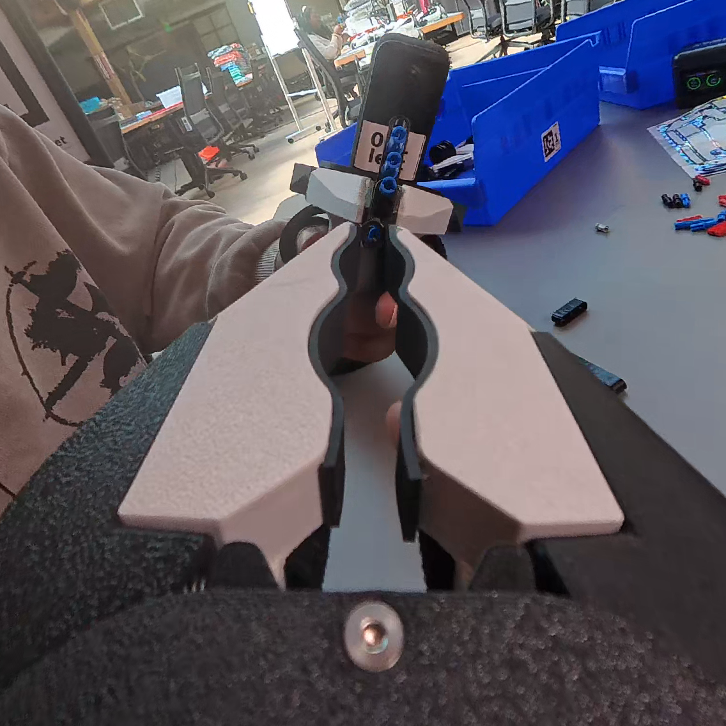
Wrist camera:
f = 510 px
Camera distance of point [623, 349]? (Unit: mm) approx. 281 mm
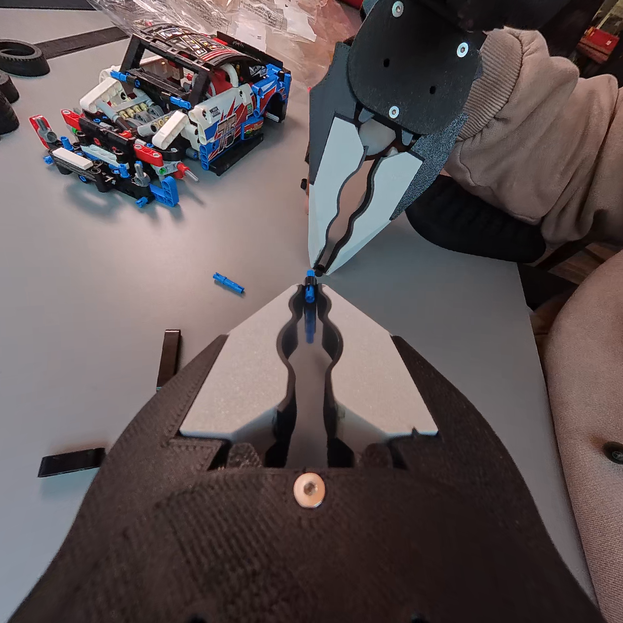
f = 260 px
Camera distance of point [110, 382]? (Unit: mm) approx. 145 mm
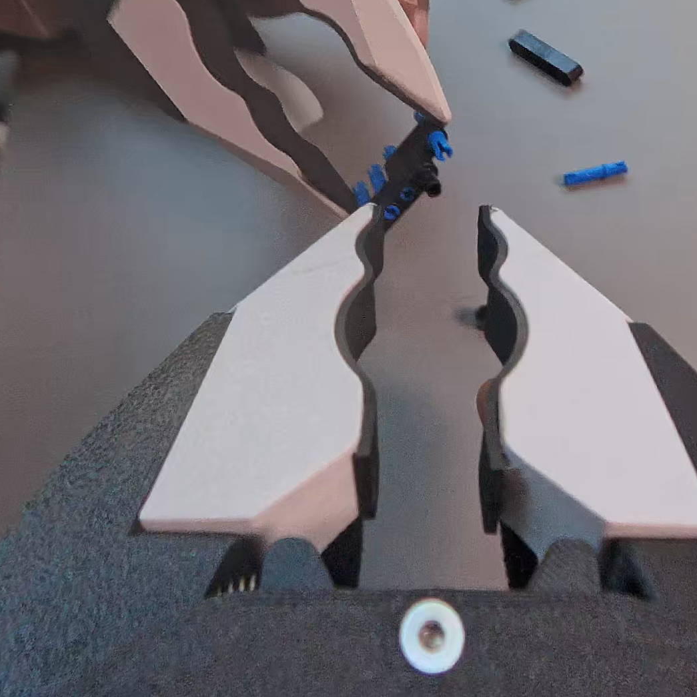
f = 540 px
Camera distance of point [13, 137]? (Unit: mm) approx. 302 mm
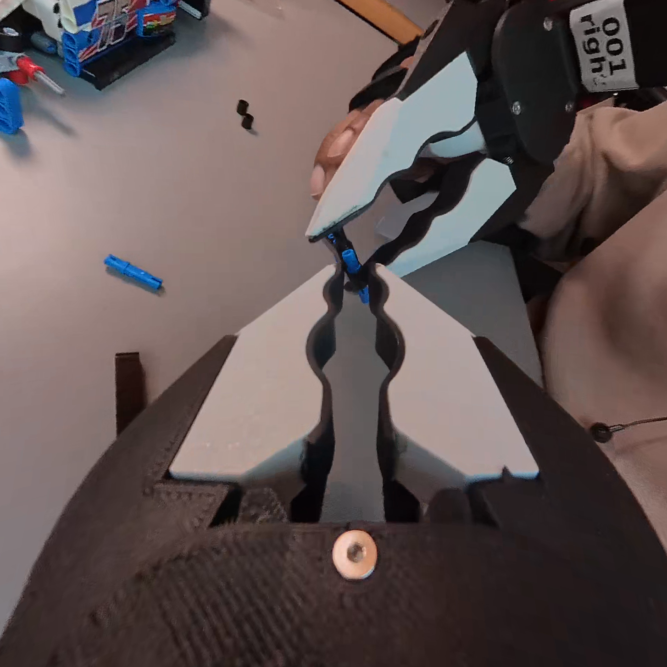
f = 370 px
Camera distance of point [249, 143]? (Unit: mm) approx. 254 mm
